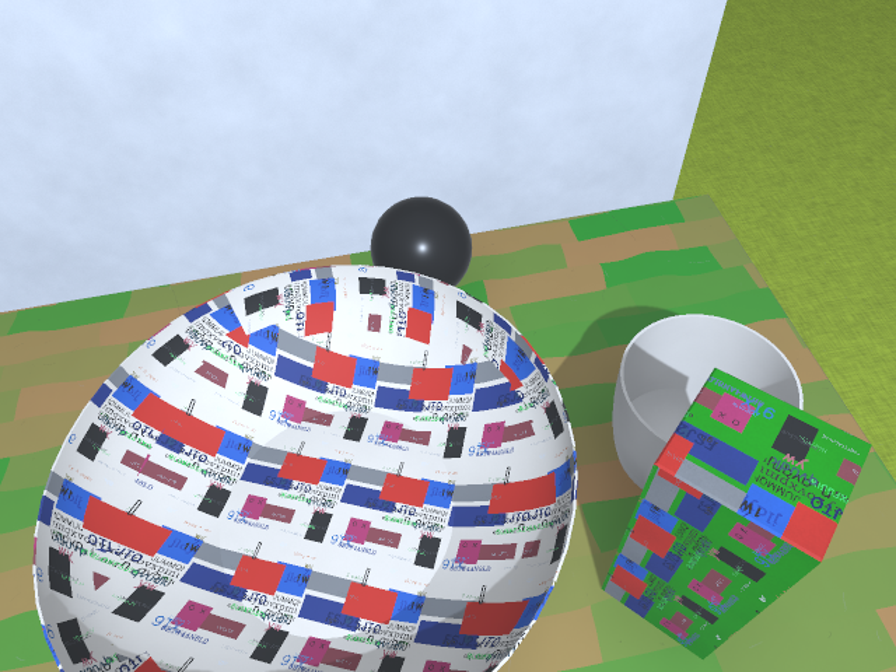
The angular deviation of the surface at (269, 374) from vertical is 52°.
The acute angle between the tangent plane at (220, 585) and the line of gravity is 60°.
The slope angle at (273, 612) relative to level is 0°.
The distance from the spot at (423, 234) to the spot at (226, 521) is 19.7 cm.
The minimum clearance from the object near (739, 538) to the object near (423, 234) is 17.6 cm.
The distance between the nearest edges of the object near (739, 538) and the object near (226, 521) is 2.0 cm.
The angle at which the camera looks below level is 52°.
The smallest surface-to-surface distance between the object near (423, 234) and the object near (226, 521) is 2.3 cm.
